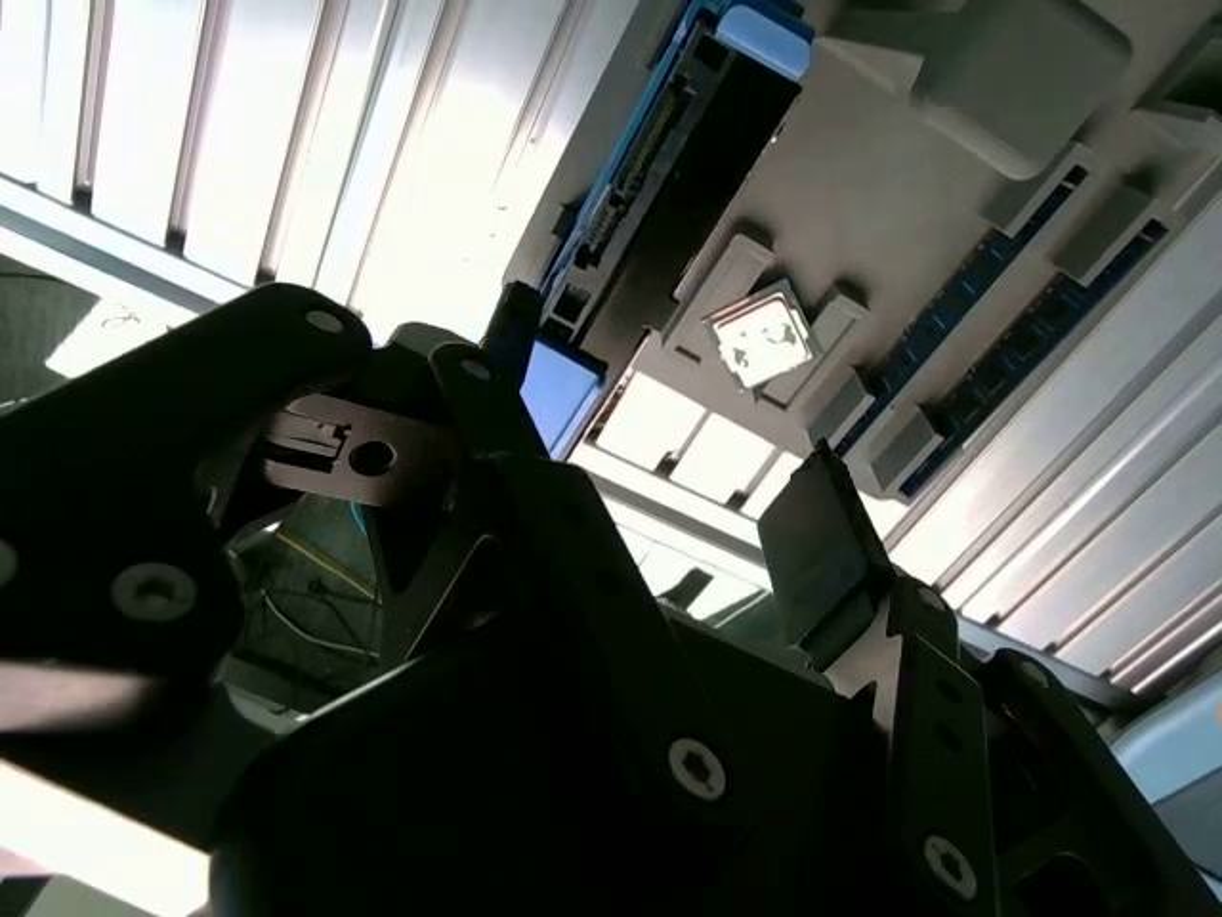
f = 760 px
Planning a pinch grasp on the chip: how wide is it in mm? Just the number.
Answer: 37
How far into the scene is the chip, counting from the camera in mm? Just the number.
Answer: 308
